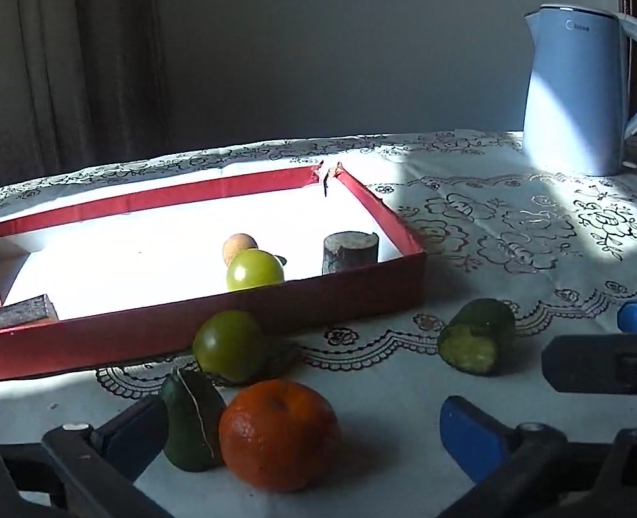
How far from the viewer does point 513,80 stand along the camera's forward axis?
1219mm

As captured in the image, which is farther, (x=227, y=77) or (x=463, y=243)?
(x=227, y=77)

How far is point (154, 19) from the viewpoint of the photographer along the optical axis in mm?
1173

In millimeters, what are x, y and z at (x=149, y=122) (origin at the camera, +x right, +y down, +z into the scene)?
(-485, -400, 1267)

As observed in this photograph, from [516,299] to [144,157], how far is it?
1194 mm

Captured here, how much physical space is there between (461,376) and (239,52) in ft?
4.035

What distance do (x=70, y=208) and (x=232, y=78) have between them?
1.011 meters

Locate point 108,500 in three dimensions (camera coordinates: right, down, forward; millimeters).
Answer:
(-35, 40, 66)

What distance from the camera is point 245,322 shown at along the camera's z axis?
0.219 meters

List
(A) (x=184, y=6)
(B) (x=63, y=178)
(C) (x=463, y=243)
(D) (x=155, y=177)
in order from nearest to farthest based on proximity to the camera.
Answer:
1. (C) (x=463, y=243)
2. (D) (x=155, y=177)
3. (B) (x=63, y=178)
4. (A) (x=184, y=6)

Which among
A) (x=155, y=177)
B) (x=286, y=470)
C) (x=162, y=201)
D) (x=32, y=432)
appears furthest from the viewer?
(x=155, y=177)

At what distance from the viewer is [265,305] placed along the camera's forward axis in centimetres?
24.0

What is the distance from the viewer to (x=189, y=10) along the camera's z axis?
117.6 cm

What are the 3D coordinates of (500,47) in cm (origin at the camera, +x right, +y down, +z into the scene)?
(51.8, -60.6, 118.2)

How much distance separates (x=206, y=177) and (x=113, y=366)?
33.5 centimetres

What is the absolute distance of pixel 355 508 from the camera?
0.154m

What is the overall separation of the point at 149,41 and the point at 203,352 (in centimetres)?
126.1

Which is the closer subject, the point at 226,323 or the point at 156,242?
the point at 226,323

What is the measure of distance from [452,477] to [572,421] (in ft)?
0.222

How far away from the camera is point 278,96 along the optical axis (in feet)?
4.195

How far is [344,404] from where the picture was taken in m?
0.206

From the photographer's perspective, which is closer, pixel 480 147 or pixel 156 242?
pixel 156 242

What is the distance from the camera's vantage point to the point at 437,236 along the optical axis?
1.207 ft
